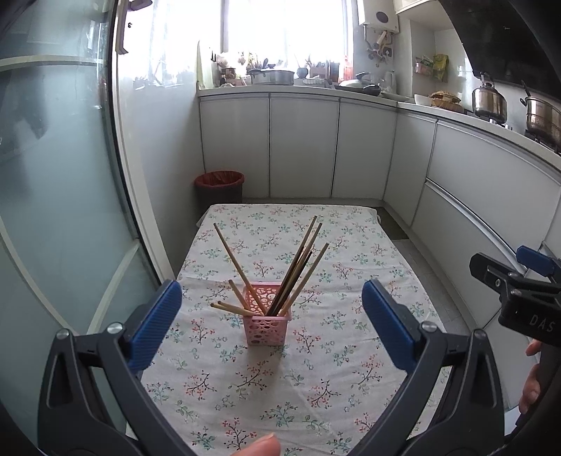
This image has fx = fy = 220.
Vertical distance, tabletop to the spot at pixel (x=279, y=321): 8.9 cm
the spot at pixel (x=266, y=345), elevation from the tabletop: 0.0 cm
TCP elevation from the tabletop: 27.4 cm
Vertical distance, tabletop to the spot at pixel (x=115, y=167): 28.7 cm
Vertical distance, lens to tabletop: 37.3 cm
